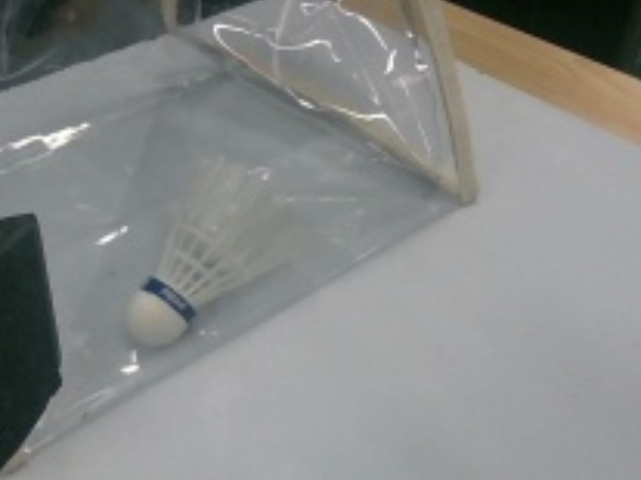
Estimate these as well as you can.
Prompt: If I'm looking through this camera, how far away is point (342, 385)? Tell me briefly.
Response: Depth: 27.0 centimeters.

Prompt: what depth is point (196, 100) at
Tell me briefly.
Response: Maybe 43.6 centimeters.

Prompt: please estimate depth for the shuttlecock at (199, 261)
Tell me briefly.
Response: Somewhere near 30.7 centimeters.

